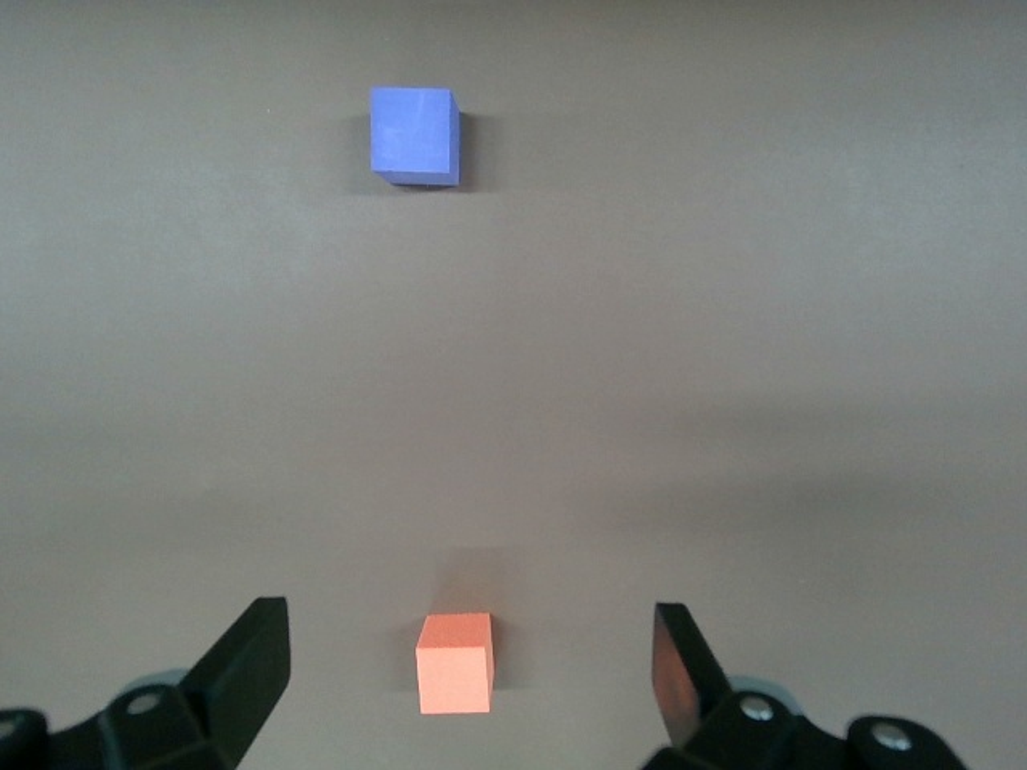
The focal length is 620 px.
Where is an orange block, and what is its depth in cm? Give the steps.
Pixel: (456, 661)
Endpoints: (416, 665), (493, 662)
Size in pixels = sqrt((493 - 416)**2 + (665 - 662)**2) = 77 px
Actual size ~ 6.6 cm
Distance from the camera = focal length * actual size / size in pixels = 620 * 6.6 / 77 = 53.1 cm
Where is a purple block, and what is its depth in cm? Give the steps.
Pixel: (414, 135)
Endpoints: (415, 89), (415, 185)
Size in pixels = 185 - 89 = 96 px
Actual size ~ 6.9 cm
Distance from the camera = focal length * actual size / size in pixels = 620 * 6.9 / 96 = 44.6 cm
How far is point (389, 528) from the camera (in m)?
0.572
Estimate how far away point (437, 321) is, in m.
0.539
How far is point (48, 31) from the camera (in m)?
0.505
